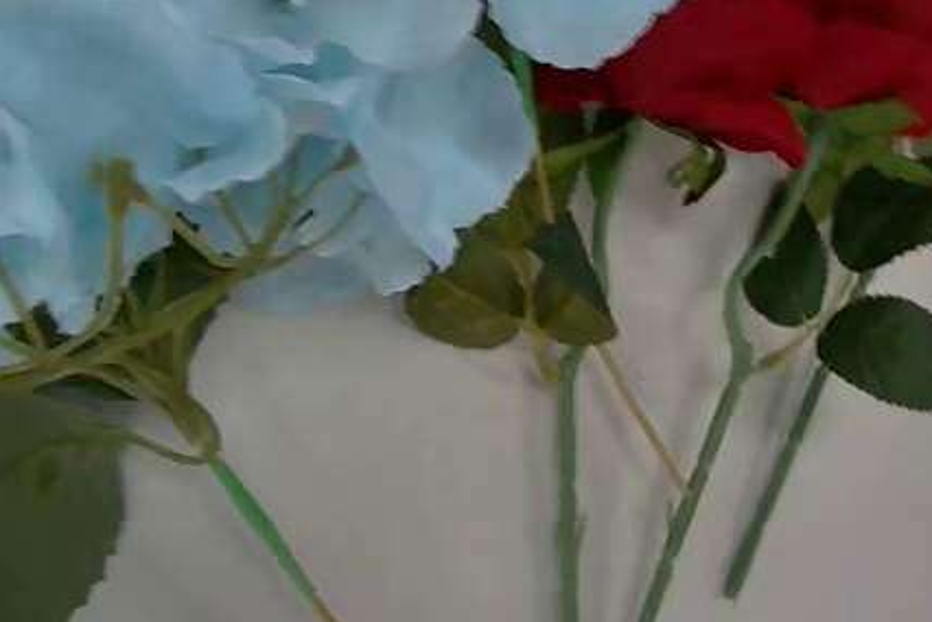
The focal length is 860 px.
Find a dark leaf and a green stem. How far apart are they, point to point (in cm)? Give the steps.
Dark leaf: pixel (891, 351), depth ~ 26.4 cm
Green stem: pixel (740, 364), depth ~ 27.8 cm
Gap across the image ~ 4.3 cm
Depth gap = 27.8 - 26.4 = 1.4 cm
Straight-line distance = sqrt(gap across the image**2 + depth gap**2) = sqrt(4.3**2 + 1.4**2) = 4.5 cm
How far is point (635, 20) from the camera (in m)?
0.15
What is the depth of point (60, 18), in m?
0.13
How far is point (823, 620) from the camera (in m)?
0.36
